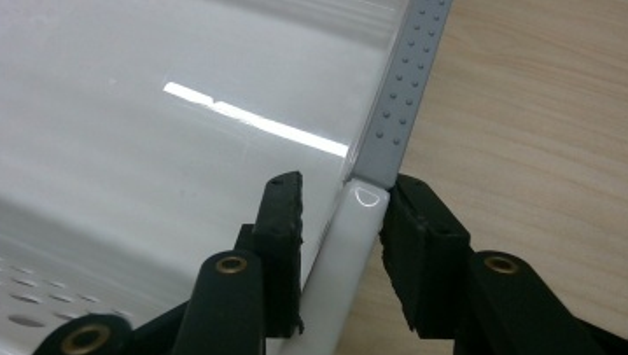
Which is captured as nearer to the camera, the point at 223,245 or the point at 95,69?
the point at 223,245

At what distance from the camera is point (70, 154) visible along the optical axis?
0.188m

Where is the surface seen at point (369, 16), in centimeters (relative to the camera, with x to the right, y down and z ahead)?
(3.1, -9.0, 21.2)

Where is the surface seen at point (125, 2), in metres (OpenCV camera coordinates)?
(-0.111, -0.103, 0.220)

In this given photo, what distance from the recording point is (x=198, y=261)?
170 millimetres

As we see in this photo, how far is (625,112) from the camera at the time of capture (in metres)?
0.194

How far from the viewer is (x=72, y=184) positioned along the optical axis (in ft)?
0.599

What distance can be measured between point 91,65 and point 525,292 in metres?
0.227

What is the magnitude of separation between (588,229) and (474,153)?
2.35 inches

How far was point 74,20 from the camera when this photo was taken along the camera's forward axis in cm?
21.6

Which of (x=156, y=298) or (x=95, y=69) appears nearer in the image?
(x=156, y=298)

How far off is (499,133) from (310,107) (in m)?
0.095

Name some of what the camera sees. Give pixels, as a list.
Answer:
- grey dotted strip (410, 83)

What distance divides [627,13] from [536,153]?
11.0 centimetres

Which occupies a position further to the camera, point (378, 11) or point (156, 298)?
point (378, 11)

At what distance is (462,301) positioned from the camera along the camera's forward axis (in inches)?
2.99

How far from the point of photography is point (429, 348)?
15.6 centimetres

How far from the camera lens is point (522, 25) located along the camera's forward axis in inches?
8.45
